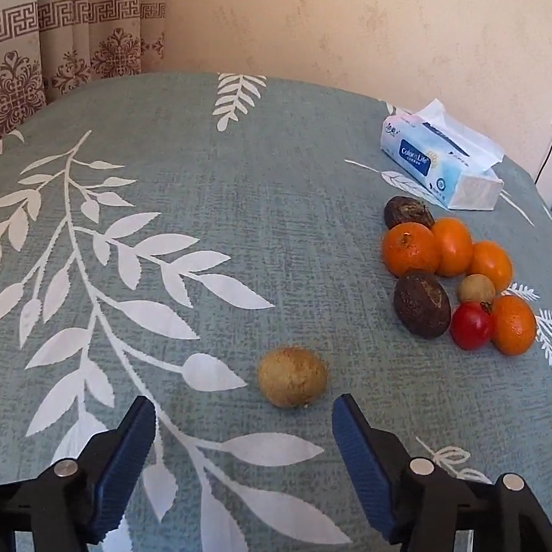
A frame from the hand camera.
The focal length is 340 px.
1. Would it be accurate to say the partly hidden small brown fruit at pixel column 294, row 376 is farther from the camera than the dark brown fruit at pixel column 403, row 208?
No
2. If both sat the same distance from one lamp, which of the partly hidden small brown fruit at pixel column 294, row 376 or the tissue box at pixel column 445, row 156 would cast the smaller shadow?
The partly hidden small brown fruit
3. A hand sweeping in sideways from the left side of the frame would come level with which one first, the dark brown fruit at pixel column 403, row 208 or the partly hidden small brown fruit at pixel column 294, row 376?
The partly hidden small brown fruit
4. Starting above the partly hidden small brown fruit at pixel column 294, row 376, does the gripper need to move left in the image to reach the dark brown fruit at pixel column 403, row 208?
No
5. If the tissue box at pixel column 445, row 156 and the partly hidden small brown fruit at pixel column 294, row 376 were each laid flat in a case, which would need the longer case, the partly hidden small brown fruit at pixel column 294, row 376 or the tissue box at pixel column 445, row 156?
The tissue box
